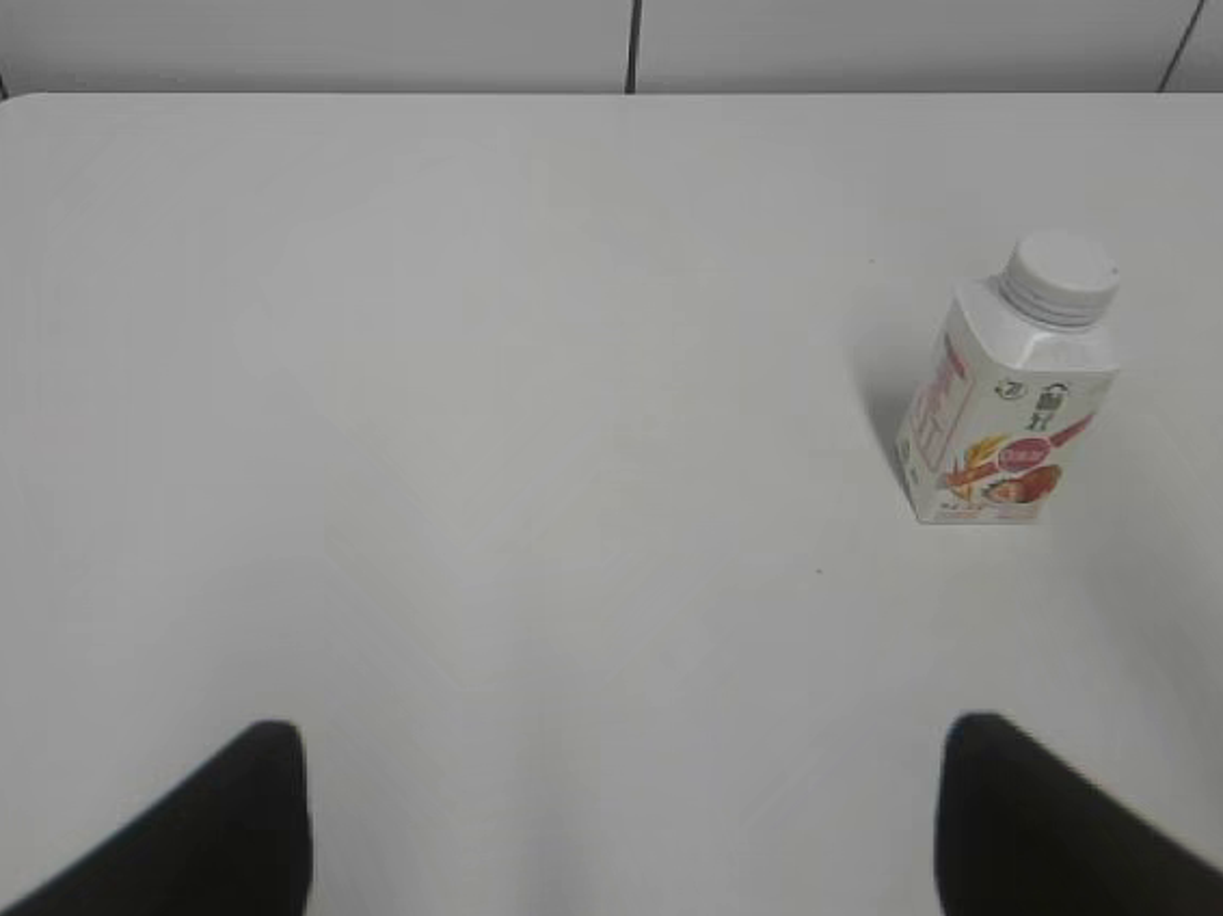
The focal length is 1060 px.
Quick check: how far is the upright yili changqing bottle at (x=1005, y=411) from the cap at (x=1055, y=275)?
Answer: 4.8 cm
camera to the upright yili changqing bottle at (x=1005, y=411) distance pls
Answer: 36.3 cm
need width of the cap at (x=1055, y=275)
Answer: 3.3 cm
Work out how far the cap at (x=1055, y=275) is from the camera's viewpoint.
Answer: 34.0 cm
